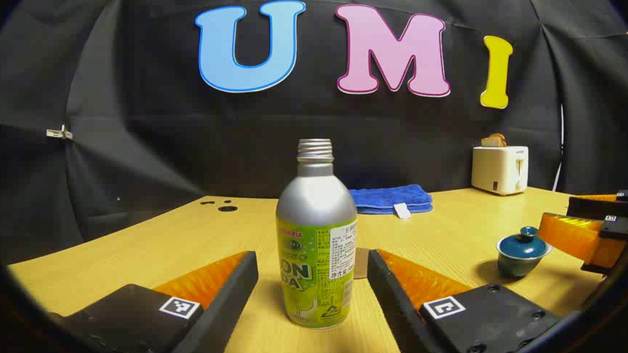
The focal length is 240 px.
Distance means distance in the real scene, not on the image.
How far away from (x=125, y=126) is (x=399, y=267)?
29.70 inches

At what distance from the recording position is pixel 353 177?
585 mm

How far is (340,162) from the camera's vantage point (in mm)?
572

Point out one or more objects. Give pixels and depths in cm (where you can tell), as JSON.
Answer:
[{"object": "teacup", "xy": [522, 250]}, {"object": "silver bottle", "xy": [316, 245], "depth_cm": 15.1}, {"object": "wooden table", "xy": [466, 234], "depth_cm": 33.2}]

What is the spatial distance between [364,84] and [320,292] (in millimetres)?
499

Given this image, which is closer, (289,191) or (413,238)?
(289,191)

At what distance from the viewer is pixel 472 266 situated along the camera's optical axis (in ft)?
0.772

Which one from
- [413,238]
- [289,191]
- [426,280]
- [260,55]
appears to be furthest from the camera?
[260,55]

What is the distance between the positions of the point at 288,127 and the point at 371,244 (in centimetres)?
35.5

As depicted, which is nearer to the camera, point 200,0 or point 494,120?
point 200,0

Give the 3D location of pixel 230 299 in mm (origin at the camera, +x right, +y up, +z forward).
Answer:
(-38, -68, 91)

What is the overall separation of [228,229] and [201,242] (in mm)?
70

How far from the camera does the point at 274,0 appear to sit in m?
0.424

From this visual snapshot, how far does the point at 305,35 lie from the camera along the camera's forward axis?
458mm

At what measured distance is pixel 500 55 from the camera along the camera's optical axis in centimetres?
45.7

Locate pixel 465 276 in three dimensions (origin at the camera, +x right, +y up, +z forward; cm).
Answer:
(18.5, -14.9, 21.8)

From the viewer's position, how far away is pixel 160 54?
1.494 feet

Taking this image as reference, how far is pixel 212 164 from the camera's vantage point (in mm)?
572
